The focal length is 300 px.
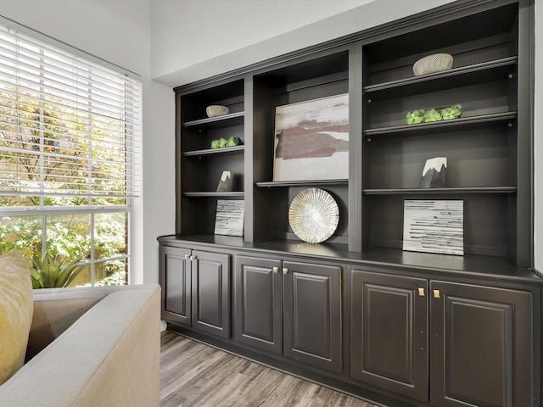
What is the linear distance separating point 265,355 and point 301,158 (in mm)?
1579

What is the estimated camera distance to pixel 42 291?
3.98ft

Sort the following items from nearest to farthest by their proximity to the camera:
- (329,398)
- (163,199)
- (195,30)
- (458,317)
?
(458,317), (329,398), (195,30), (163,199)

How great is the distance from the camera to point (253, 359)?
2332 millimetres

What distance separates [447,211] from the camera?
2.04 metres

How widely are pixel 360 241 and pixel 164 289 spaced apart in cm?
185

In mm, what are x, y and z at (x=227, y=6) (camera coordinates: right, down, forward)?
(-328, -1481, 2279)

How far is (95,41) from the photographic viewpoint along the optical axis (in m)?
2.35

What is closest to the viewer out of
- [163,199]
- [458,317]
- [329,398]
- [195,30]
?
[458,317]

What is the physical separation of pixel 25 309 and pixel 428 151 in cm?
230

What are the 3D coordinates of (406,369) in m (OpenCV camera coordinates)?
(0.76, 0.93, 1.70)

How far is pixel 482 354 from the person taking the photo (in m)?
1.52

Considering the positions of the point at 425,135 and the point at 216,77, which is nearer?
the point at 425,135

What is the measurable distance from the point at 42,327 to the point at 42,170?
140cm

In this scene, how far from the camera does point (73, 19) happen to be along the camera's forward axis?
2.20 metres

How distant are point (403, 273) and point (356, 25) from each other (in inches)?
61.4

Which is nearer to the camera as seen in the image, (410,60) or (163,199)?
(410,60)

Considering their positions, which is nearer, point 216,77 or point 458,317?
point 458,317

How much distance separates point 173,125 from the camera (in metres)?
3.04

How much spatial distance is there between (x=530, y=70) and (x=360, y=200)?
3.69 feet

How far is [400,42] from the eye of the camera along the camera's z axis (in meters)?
2.01

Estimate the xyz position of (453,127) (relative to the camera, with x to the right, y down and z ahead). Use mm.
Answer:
(1151, -480, 1920)

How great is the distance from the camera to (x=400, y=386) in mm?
1720
